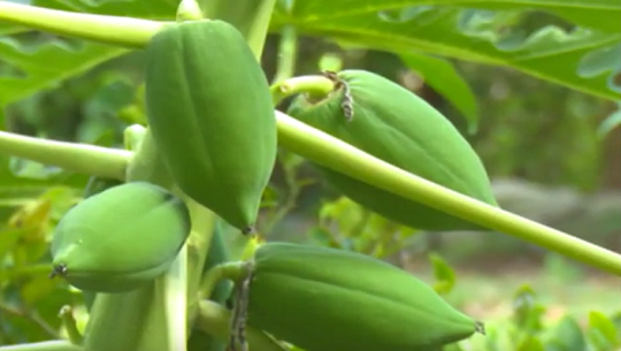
> depth of the unripe papaya located at (212, 116)
[millimetres] Return JSON.
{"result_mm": 1015}
> Check if the papaya fruit stem located at (301, 86) is closer to camera than point (117, 237). Return JSON.
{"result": false}
> How far from the unripe papaya located at (212, 116) is the papaya fruit stem located at (301, 86)? [millimetres] Return JSON.
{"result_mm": 166}
